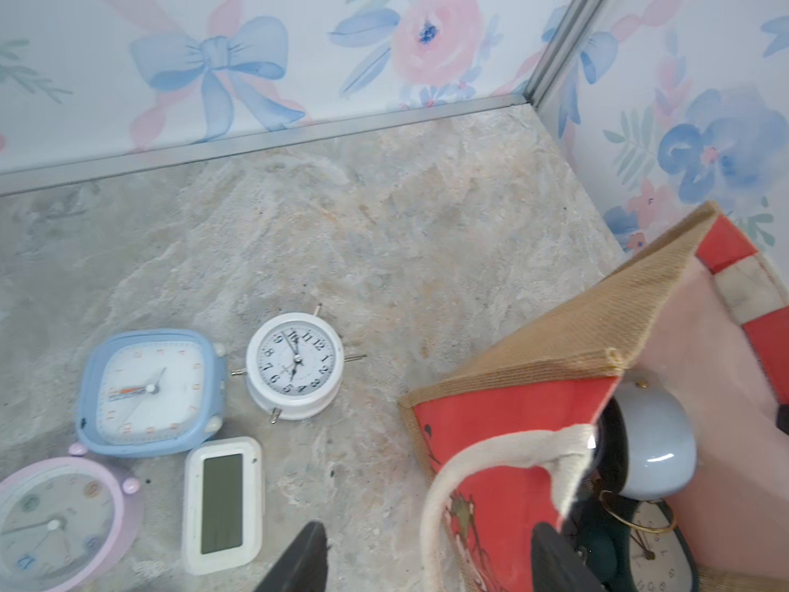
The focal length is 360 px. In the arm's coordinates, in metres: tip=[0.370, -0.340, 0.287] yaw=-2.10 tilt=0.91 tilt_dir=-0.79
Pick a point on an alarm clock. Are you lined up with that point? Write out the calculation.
Alarm clock: pixel (150, 406)
Going straight down, the gripper lands at: (344, 506)
Offset right in the image: about -0.159 m
Offset up in the image: about 0.069 m
Image right, in the arm's axes = (cos(yaw), sin(yaw)) = (cos(-2.10), sin(-2.10)) = (-0.505, -0.863)
Image up, in the arm's axes = (-sin(yaw), cos(yaw)) = (0.863, -0.505)
Move = offset right * image right + offset up * image up = -0.159 * (-0.505, -0.863) + 0.069 * (0.863, -0.505) = (0.140, 0.102) m
New position = tip + move = (0.370, -0.340) + (0.140, 0.102) = (0.510, -0.238) m
Distance to move = sqrt(0.140^2 + 0.102^2) = 0.173 m
Lined up (within 0.02 m)? 0.173 >= 0.02, so no
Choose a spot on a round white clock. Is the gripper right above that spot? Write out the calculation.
Round white clock: pixel (294, 352)
Going straight down, the gripper lands at: (344, 506)
Offset right in the image: about -0.058 m
Offset up in the image: about 0.118 m
Image right, in the arm's axes = (cos(yaw), sin(yaw)) = (cos(-2.10), sin(-2.10)) = (-0.505, -0.863)
Image up, in the arm's axes = (-sin(yaw), cos(yaw)) = (0.863, -0.505)
Move = offset right * image right + offset up * image up = -0.058 * (-0.505, -0.863) + 0.118 * (0.863, -0.505) = (0.131, -0.010) m
New position = tip + move = (0.370, -0.340) + (0.131, -0.010) = (0.501, -0.350) m
Distance to move = sqrt(0.131^2 + (-0.010)^2) = 0.131 m
Lined up (within 0.02 m)? 0.131 >= 0.02, so no
